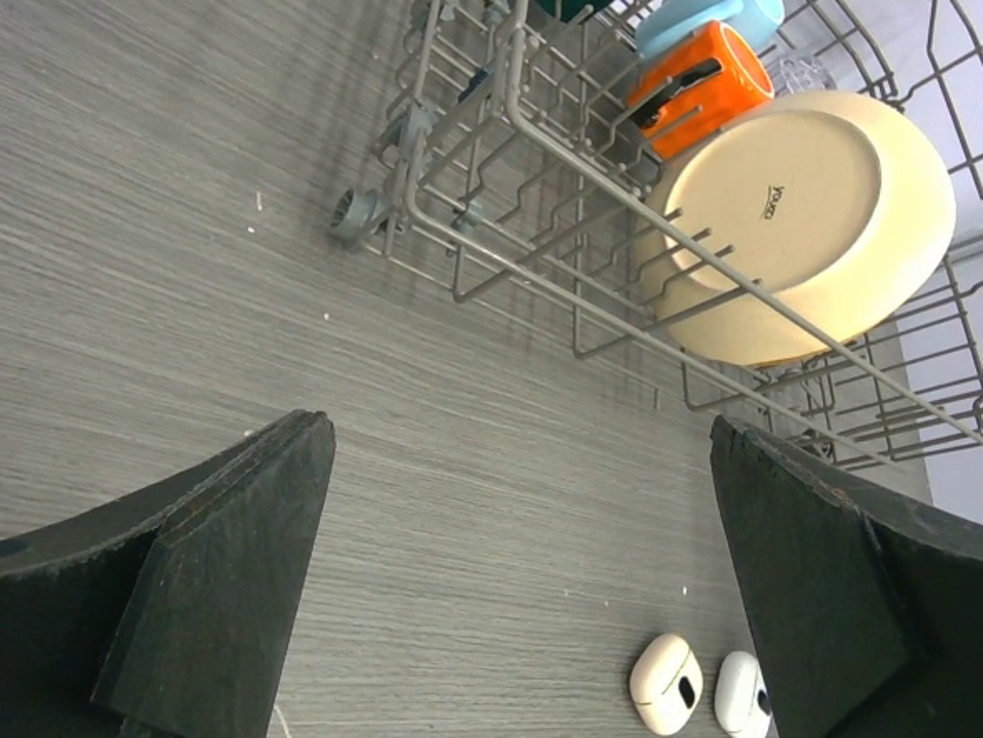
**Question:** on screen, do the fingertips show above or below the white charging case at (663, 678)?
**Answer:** above

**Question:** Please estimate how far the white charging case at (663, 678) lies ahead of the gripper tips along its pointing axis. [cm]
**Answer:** 0.9 cm

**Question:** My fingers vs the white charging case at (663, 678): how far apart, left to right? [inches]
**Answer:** right by 3.1 in

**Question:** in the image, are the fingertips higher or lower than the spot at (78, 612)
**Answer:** higher

